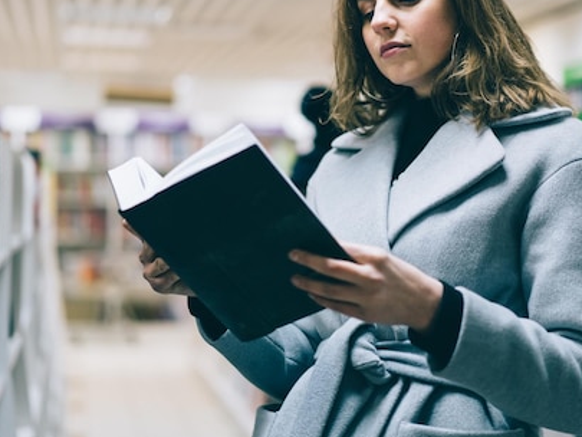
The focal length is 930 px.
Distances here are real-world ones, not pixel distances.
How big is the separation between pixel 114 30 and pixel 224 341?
8614mm

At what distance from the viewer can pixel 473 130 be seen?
132 centimetres

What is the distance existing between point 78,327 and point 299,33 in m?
4.02

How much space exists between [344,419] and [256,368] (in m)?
0.18

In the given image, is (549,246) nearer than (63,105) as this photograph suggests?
Yes

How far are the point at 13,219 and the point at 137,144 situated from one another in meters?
7.24

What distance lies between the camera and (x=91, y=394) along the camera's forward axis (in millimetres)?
7062

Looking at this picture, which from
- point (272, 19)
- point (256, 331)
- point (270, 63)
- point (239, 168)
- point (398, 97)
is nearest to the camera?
point (239, 168)

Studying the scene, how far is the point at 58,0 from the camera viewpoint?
7.90m

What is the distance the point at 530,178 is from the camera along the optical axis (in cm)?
123

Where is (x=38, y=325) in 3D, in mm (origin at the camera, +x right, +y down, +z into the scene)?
(-1187, 502, 4385)

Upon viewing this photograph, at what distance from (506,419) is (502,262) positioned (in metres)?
0.21

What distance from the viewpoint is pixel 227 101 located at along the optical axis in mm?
13669

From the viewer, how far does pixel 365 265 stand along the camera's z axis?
1.00 meters

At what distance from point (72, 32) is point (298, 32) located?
2.36 m

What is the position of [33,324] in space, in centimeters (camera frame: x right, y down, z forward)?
(-110, 45, 400)

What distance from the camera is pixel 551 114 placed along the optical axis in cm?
127

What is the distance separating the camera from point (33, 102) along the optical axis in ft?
44.3

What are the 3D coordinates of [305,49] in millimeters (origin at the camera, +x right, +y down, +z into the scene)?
(165, -1939, 10587)

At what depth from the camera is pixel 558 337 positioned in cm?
111

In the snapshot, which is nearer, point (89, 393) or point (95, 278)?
point (89, 393)

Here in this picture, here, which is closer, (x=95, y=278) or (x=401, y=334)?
(x=401, y=334)

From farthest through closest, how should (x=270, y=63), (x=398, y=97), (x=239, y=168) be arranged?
(x=270, y=63) > (x=398, y=97) > (x=239, y=168)
